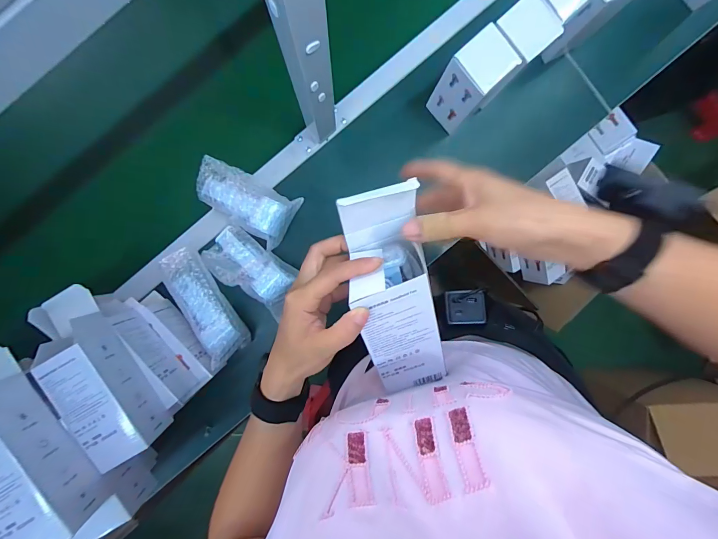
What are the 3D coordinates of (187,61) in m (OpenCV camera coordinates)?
(-0.358, -0.435, 0.725)

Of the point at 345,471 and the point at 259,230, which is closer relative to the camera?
the point at 345,471

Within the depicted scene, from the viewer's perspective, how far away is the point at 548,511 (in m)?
0.178

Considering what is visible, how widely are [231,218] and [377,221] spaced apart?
1.229 ft

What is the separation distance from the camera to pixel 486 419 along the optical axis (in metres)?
0.230

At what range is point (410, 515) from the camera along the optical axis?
0.662ft

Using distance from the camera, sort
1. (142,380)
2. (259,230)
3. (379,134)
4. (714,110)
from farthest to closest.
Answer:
1. (714,110)
2. (379,134)
3. (259,230)
4. (142,380)

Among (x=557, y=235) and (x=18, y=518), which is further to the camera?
(x=18, y=518)

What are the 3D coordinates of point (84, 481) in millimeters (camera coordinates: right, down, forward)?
(-326, 252, 412)

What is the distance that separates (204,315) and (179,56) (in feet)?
1.746

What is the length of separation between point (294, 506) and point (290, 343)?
4.88 inches

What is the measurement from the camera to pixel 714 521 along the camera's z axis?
16.0 centimetres

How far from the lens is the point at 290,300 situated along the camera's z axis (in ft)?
1.031

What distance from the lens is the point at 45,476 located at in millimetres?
383

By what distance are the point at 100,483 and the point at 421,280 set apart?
1.534 feet

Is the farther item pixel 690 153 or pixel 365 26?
pixel 690 153

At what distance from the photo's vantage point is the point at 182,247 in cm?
60.1

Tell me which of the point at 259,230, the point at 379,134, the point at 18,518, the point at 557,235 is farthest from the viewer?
the point at 379,134

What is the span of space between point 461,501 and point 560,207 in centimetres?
20.9

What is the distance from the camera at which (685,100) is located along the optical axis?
3.658 ft

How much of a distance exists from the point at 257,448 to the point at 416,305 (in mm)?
219

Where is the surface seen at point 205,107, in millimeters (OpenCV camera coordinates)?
(-356, -376, 805)

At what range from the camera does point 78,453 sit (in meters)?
0.424
